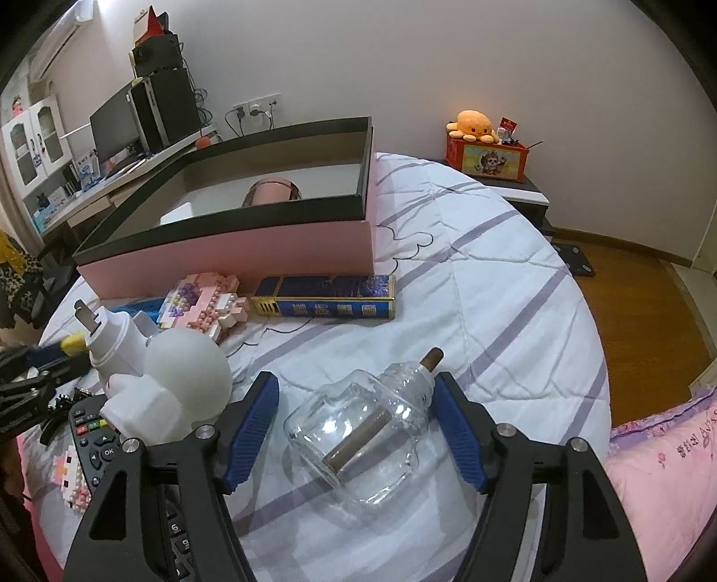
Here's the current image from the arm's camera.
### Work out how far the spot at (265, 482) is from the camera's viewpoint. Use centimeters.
9.2 centimeters

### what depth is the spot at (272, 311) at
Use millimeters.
152 millimeters

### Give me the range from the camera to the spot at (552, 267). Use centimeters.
15.5 centimeters

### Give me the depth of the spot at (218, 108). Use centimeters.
96.9 centimeters

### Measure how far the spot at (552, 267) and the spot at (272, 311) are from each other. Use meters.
0.187 meters

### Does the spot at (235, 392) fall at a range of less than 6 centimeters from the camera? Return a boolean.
false

